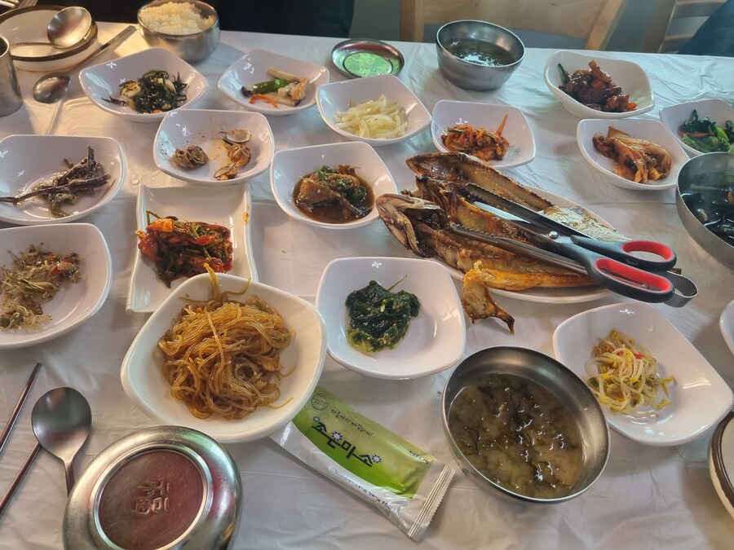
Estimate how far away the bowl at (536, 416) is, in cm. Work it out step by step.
Edges: (442, 425), (607, 425)
Actual size ≈ 13.3 cm
Apparent size = 607 − 442 = 165 px
Focal length ≈ 550 px
Distance from the camera = focal length × actual size / apparent size = 550 × 13.3 / 165 = 44.3 cm
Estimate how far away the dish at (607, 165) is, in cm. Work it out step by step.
Edges: (581, 154), (687, 154)
Actual size ≈ 13.7 cm
Apparent size = 687 − 581 = 106 px
Distance from the camera = focal length × actual size / apparent size = 550 × 13.7 / 106 = 71.1 cm
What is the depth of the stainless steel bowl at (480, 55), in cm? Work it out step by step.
Edges: (436, 53), (525, 53)
Actual size ≈ 13.2 cm
Apparent size = 525 − 436 = 89 px
Distance from the camera = focal length × actual size / apparent size = 550 × 13.2 / 89 = 81.6 cm
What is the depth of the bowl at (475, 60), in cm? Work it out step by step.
Edges: (436, 52), (525, 52)
Actual size ≈ 13.2 cm
Apparent size = 525 − 436 = 89 px
Distance from the camera = focal length × actual size / apparent size = 550 × 13.2 / 89 = 81.6 cm
